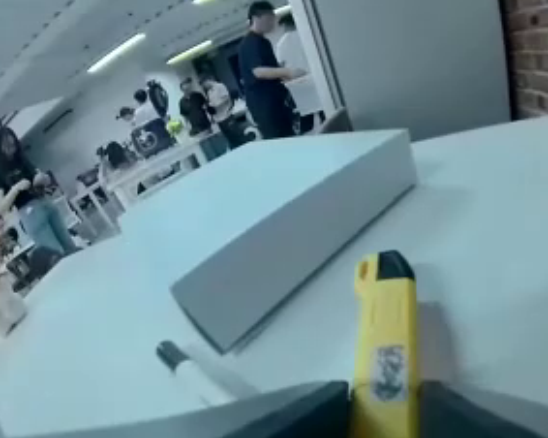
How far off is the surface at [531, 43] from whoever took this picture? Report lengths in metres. About 0.536 metres.
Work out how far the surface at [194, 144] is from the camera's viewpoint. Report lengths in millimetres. Its depth is about 1897 millimetres.
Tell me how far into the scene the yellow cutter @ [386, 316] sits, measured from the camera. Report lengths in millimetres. Close to 110 millimetres.
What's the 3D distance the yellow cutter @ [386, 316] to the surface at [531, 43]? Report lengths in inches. Estimated: 36.9 inches.
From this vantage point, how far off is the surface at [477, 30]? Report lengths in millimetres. The depth is 600 millimetres.
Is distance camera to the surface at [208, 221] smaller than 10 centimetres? No
